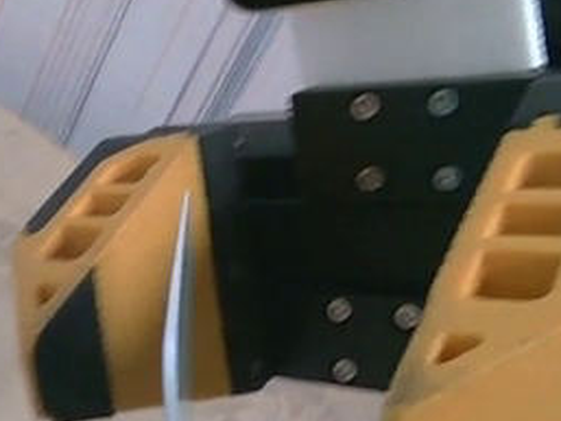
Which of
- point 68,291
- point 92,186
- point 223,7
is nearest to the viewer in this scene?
point 68,291

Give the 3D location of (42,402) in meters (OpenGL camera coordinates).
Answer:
(-0.039, -0.031, -0.133)

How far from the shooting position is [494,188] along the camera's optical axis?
0.134 metres

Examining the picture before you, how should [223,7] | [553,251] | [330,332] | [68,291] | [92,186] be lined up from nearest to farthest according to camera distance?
[553,251]
[68,291]
[92,186]
[330,332]
[223,7]

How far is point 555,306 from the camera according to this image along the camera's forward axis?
0.360 feet

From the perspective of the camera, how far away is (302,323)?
0.195 m

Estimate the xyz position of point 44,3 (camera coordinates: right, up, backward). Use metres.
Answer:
(-0.201, 0.176, -0.720)

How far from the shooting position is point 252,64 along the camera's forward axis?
27.80 inches

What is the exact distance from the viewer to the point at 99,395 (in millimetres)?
146

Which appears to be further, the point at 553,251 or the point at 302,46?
the point at 302,46

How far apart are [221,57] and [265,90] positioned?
45 mm

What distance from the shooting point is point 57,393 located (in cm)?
13.6

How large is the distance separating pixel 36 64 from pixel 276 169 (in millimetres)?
594

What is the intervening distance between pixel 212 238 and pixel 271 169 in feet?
0.083

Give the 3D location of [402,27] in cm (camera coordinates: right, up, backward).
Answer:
(2.3, 3.5, -17.4)

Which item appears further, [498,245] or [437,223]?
[437,223]

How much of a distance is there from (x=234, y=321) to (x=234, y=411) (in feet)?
1.114

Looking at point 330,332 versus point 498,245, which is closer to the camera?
point 498,245

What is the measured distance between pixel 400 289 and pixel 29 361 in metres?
0.084

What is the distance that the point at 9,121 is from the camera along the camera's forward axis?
2.187ft

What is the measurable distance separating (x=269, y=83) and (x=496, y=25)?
54.5cm

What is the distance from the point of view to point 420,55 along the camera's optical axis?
0.175 m

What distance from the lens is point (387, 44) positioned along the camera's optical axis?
176 millimetres
